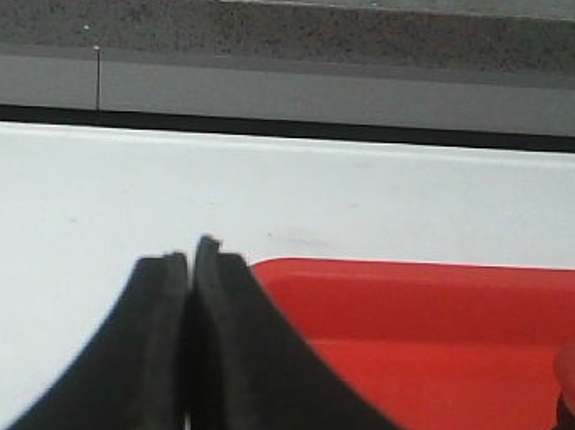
From the look of it, the surface at <570, 134> is 59.3 cm from the camera.
The camera depth at the surface at <54, 188> is 48.2 cm.
The range from the camera to the surface at <440, 85> is 56.5 cm.
